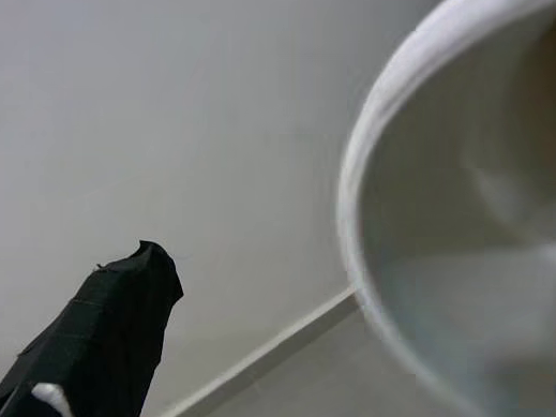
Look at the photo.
Operator: Estimate depth: point [166, 415].
Robot: 0.885 meters
Operator: Camera distance of point [185, 393]?
Robot: 0.882 meters
Operator: Are the camera and point [135, 270] separated by more than 0.2 meters?
Robot: No
